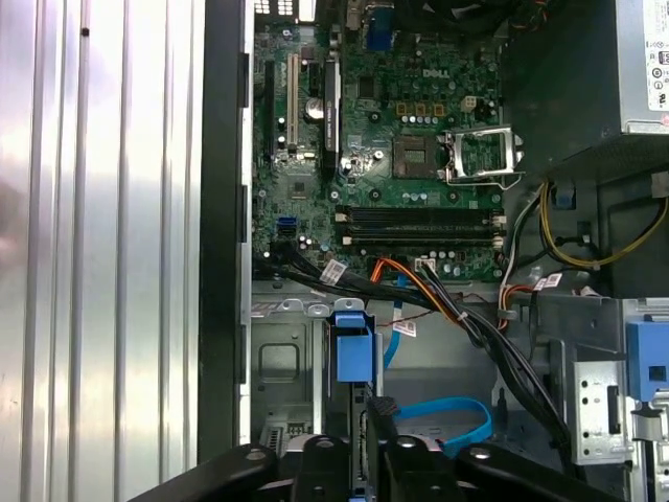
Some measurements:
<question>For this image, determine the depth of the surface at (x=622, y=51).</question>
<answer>around 266 millimeters</answer>
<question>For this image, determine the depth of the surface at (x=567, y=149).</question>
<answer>around 317 millimeters</answer>
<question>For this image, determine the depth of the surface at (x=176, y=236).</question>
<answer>around 389 millimeters</answer>
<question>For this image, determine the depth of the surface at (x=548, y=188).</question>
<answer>around 392 millimeters</answer>
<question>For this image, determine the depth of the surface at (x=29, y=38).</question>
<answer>around 391 millimeters</answer>
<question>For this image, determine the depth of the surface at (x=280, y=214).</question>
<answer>around 381 millimeters</answer>
